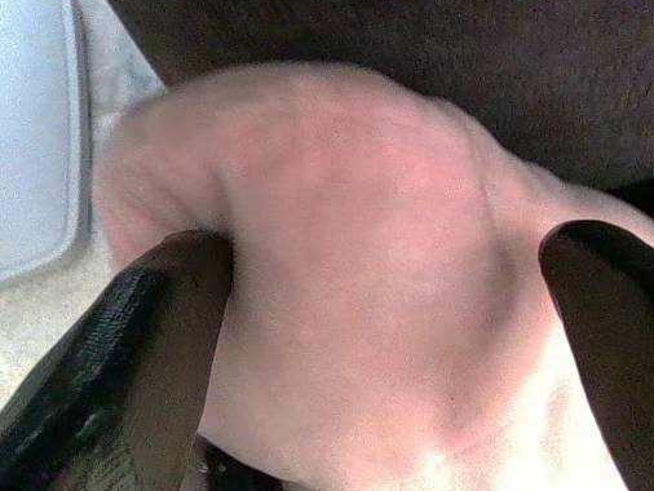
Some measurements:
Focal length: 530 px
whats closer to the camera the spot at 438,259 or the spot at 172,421 the spot at 172,421
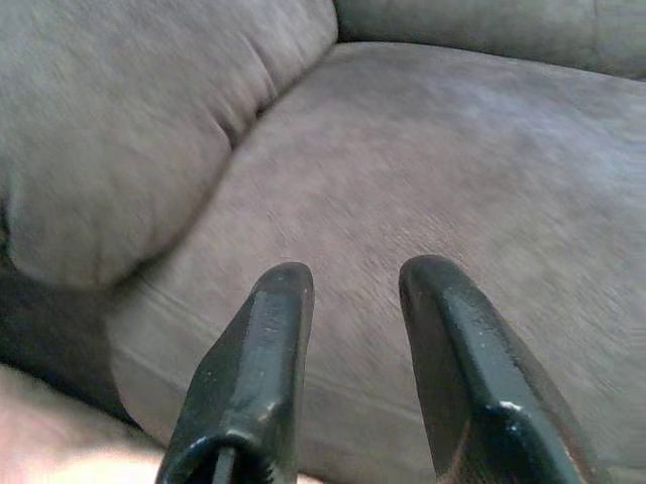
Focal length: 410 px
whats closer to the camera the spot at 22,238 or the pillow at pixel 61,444 the spot at 22,238
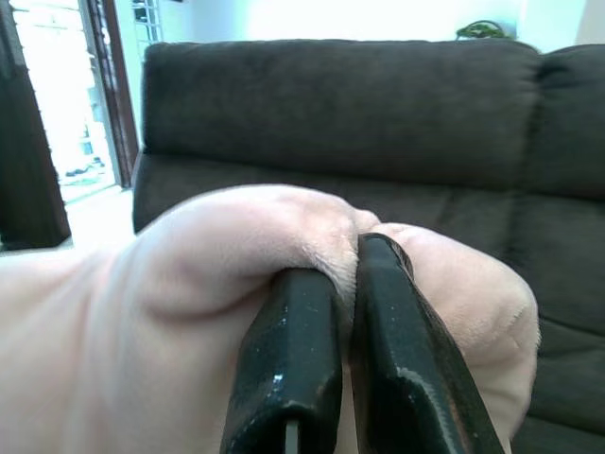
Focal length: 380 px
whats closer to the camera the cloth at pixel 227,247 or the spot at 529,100 the cloth at pixel 227,247
